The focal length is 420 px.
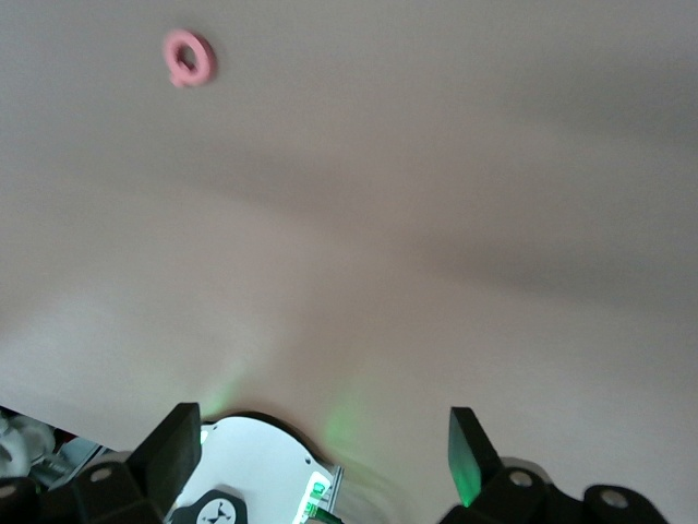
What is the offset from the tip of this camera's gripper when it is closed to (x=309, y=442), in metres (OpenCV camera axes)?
(-0.042, 0.150, 0.345)

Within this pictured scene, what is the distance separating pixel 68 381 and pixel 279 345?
387mm

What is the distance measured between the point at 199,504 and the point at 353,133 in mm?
395

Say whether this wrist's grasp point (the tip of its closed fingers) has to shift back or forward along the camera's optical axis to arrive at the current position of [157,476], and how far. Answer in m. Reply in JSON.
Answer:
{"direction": "back", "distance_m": 0.046}

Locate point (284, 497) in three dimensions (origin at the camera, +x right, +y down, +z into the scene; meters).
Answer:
(-0.075, 0.252, 0.459)

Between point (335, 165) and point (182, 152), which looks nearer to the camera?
point (335, 165)

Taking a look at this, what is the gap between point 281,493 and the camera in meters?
0.459

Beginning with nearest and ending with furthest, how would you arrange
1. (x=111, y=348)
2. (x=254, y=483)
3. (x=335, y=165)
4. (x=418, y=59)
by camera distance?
(x=418, y=59), (x=335, y=165), (x=254, y=483), (x=111, y=348)

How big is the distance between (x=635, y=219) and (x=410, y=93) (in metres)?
0.161

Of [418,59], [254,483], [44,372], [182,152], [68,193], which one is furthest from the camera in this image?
[44,372]

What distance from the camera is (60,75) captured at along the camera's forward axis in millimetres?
321

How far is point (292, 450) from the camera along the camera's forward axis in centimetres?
48.3

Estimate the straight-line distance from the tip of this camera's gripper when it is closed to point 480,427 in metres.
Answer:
0.061

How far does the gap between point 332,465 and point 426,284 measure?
12.31 inches

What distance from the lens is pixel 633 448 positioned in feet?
1.205

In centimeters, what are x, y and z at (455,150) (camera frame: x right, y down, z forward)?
(6.6, -7.4, 27.0)

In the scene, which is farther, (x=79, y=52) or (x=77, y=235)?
(x=77, y=235)

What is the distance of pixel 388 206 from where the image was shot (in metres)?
0.306

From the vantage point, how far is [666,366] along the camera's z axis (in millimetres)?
313

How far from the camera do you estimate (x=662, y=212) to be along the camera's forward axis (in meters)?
0.255

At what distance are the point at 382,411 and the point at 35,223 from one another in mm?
403

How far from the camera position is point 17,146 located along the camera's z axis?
375mm

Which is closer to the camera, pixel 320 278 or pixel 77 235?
pixel 320 278

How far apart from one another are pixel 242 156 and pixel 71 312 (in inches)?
13.39

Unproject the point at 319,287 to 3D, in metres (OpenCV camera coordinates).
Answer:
(-0.029, 0.018, 0.367)

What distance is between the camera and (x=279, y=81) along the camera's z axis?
0.277 metres

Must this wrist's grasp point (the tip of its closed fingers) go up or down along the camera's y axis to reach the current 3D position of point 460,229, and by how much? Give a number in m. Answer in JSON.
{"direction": "up", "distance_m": 0.088}
